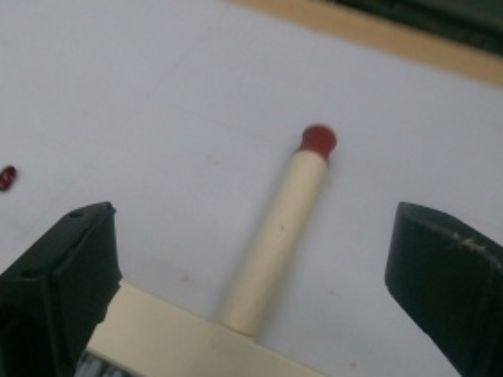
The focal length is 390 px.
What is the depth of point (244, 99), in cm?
27.7
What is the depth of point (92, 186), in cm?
22.1
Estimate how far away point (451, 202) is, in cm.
24.4
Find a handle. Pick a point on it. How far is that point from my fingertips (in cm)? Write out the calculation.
Where the fingertips would meet: pixel (252, 236), depth: about 11.2 cm
Handle: pixel (278, 240), depth: about 20.4 cm
Ahead = object depth - fingertip depth = 20.4 - 11.2 = 9.2 cm
Right of the fingertips: about 2.1 cm
Down from the fingertips: about 0.7 cm
Total distance = sqrt(ahead^2 + right^2 + down^2) = sqrt(9.2^2 + 2.1^2 + 0.7^2) = 9.5 cm
